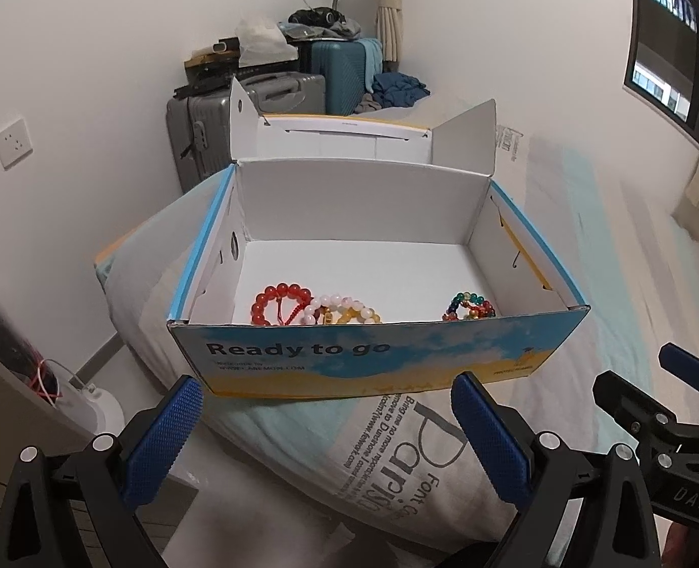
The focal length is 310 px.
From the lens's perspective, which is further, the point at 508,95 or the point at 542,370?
the point at 508,95

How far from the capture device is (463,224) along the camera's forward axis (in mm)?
426

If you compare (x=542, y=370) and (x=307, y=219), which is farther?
(x=307, y=219)

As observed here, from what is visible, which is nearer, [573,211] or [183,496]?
[183,496]

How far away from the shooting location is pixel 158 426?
70 mm

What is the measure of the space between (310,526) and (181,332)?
72.0 centimetres

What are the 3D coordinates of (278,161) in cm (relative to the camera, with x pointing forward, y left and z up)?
(33.5, 8.0, 14.4)

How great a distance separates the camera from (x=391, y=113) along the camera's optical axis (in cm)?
98.0

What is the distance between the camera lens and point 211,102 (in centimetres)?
58.2

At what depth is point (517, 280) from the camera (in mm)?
331

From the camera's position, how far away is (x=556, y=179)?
78.6 cm

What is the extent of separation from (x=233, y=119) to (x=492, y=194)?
34.4 centimetres

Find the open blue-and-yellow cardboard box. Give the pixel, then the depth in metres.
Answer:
(379, 354), 0.218 metres

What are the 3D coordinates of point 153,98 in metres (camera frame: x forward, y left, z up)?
(0.614, 0.523, 0.522)

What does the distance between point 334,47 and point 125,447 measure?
1.10m

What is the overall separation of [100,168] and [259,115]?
1.567ft

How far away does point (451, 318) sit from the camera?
1.122 feet

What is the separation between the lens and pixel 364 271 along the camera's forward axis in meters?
0.39
